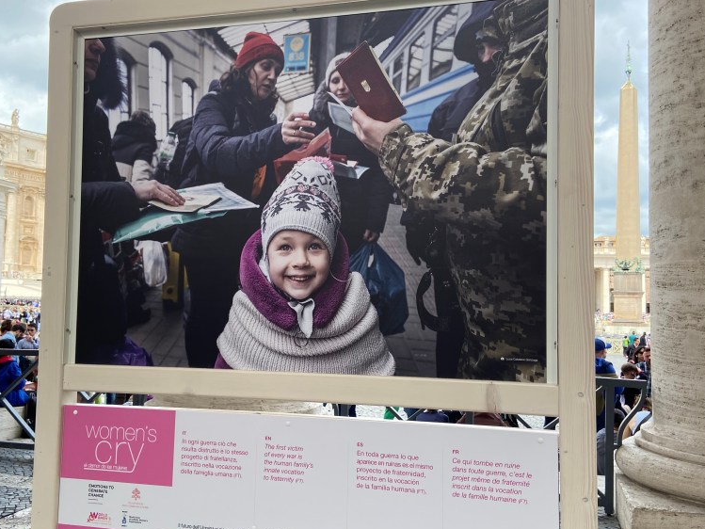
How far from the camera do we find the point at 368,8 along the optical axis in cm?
203

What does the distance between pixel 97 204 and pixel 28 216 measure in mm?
80806

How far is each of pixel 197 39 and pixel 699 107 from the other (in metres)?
3.10

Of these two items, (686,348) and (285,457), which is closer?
(285,457)

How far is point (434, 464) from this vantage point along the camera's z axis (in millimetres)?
1935

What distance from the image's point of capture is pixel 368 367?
2.01m

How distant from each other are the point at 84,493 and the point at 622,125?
128ft

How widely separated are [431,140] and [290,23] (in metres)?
0.62

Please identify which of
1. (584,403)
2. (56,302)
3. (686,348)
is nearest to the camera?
(584,403)

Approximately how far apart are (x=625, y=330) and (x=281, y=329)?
114 feet

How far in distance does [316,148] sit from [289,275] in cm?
41

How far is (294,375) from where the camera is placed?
2.04 m

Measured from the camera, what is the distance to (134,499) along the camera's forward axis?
2171mm

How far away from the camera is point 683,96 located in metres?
4.00

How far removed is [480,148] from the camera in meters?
1.92

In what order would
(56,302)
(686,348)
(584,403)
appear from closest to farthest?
(584,403)
(56,302)
(686,348)

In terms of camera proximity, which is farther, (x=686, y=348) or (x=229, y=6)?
(x=686, y=348)

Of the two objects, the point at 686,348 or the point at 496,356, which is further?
the point at 686,348

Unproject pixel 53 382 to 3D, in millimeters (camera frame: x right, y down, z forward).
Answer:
(-1036, 409, 2240)

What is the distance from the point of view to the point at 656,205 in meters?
4.19

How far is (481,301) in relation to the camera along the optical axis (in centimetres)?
194

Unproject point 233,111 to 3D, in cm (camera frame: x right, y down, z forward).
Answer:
(-38, -49, 211)

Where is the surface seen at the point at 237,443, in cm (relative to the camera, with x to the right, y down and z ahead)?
(-37, 58, 211)
